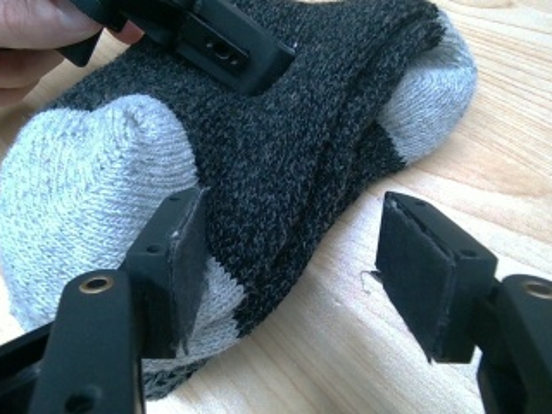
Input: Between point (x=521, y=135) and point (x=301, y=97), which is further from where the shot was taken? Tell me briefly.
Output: Looks like point (x=521, y=135).
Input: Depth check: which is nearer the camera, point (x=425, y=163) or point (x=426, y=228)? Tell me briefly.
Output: Point (x=426, y=228) is closer to the camera.
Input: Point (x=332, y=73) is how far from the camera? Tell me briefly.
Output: It's 13 centimetres away.
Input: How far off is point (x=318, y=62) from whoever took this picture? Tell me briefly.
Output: I'd say 14 centimetres.
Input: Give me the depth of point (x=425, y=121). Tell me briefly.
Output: Roughly 15 centimetres from the viewpoint.
